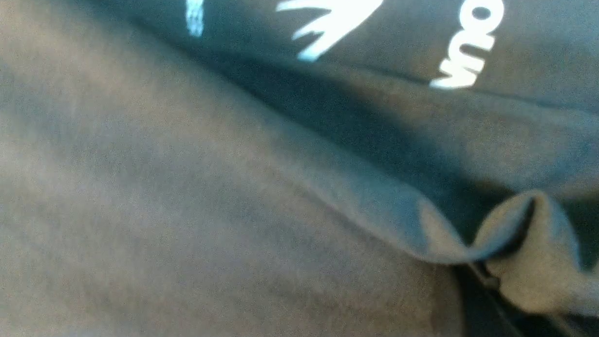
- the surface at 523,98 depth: 10 cm.
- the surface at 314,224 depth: 11 cm.
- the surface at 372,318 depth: 11 cm.
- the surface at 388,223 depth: 10 cm.
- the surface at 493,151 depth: 10 cm.
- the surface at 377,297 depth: 11 cm.
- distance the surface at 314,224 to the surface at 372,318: 3 cm.
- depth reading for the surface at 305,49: 11 cm.
